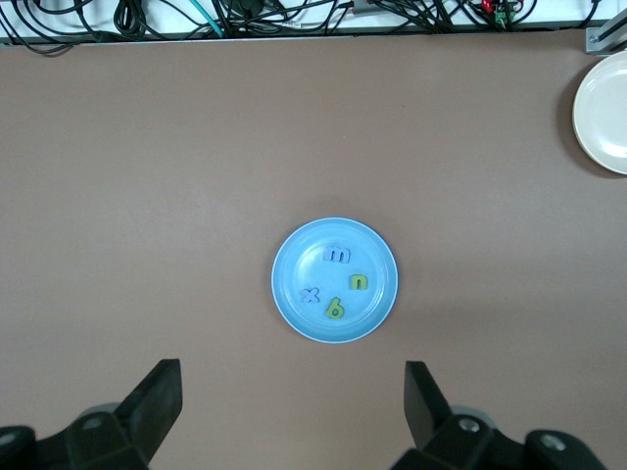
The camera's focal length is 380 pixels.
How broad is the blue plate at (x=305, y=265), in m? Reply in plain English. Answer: The physical width of the blue plate at (x=305, y=265) comes out to 0.201 m.
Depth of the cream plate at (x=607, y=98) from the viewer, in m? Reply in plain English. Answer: From the viewpoint of this photo, the cream plate at (x=607, y=98) is 0.613 m away.
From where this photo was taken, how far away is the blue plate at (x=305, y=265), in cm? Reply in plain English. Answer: Along the camera's viewing axis, the blue plate at (x=305, y=265) is 62.2 cm out.
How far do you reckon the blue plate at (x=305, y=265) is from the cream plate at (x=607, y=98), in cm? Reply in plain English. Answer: As the crow flies, the blue plate at (x=305, y=265) to the cream plate at (x=607, y=98) is 56.4 cm.
